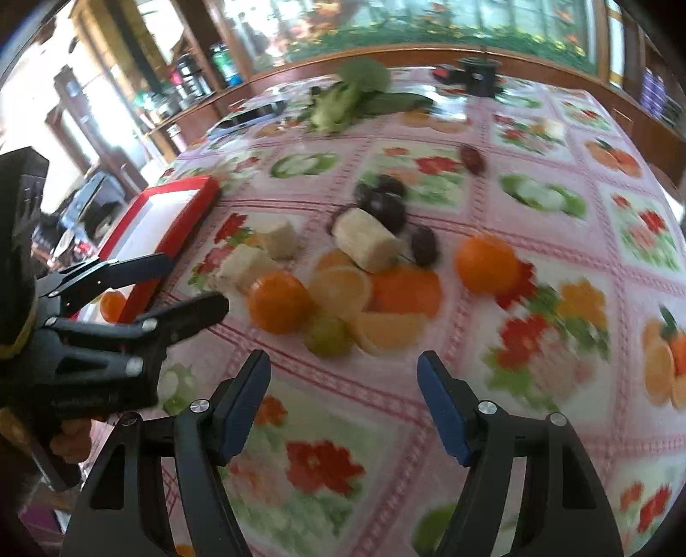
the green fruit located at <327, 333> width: 2.6 centimeters
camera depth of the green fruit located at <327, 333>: 13.4 centimeters
